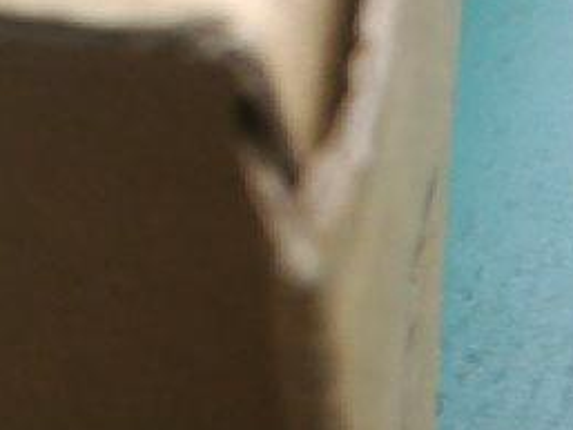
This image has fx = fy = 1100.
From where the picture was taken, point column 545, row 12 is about 0.333 m away.
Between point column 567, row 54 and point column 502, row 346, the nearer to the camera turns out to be point column 502, row 346.
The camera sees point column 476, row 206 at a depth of 0.290 m.
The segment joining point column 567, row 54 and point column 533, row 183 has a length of 0.050 m.
